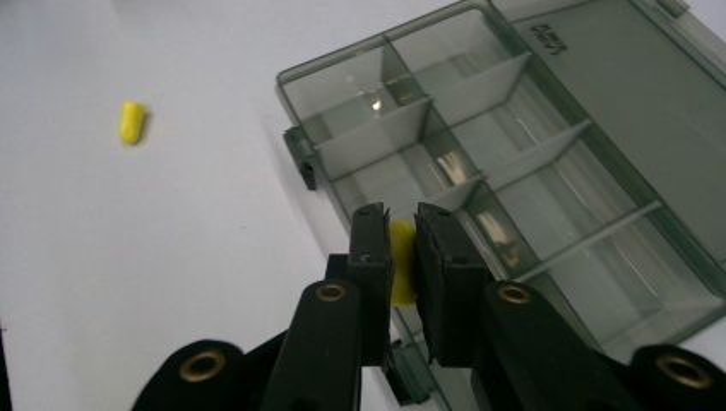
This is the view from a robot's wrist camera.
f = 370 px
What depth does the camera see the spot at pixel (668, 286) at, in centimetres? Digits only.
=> 18.7
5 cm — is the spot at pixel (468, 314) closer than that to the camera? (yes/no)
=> no
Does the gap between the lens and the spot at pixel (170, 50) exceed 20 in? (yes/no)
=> no
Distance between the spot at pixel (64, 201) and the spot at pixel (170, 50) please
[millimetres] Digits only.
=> 121
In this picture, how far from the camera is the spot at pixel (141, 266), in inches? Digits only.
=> 8.0
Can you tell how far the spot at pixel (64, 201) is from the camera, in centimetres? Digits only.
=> 21.9
